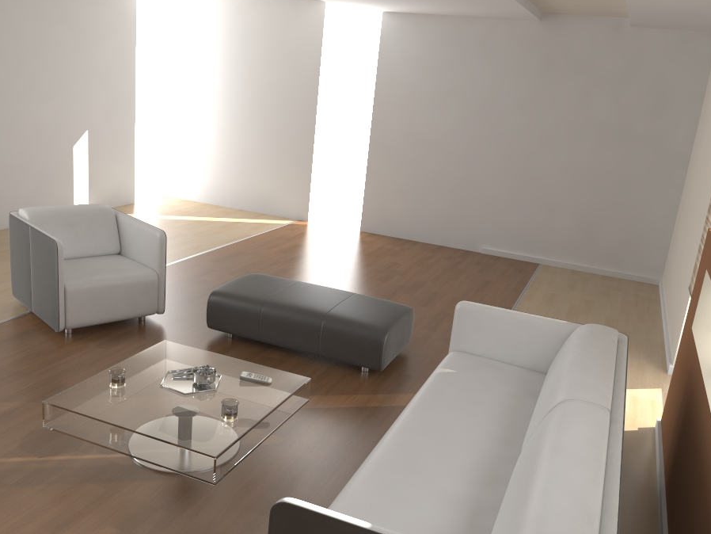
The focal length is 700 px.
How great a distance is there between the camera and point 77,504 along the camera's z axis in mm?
2867

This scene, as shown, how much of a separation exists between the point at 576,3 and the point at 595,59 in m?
1.05

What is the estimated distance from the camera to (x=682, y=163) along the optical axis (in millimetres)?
7126

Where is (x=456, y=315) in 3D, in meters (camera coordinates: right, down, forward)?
(0.56, 0.27, 3.93)

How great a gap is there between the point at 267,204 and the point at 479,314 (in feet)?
18.0

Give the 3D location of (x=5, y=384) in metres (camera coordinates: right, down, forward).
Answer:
(-1.93, 0.65, 3.81)

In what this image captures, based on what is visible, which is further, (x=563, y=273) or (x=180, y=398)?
(x=563, y=273)

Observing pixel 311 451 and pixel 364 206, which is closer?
pixel 311 451

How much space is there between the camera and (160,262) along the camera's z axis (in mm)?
4827

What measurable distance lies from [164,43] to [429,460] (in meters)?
7.72

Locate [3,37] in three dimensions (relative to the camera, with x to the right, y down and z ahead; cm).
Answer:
(-332, -216, 660)

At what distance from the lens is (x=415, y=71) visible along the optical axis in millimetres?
7905

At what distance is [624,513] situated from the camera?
3.23 m

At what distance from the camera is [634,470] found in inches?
143

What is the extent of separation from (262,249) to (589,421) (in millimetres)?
5076

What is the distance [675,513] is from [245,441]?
182 cm

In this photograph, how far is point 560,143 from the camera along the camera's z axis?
7.51 meters

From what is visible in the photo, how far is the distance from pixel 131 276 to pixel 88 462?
177cm

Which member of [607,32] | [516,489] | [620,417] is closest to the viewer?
[516,489]

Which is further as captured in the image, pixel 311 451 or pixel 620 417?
pixel 311 451

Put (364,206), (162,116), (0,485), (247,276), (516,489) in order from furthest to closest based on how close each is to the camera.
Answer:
(162,116)
(364,206)
(247,276)
(0,485)
(516,489)

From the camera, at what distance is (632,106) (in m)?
7.19

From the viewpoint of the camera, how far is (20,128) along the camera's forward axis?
274 inches
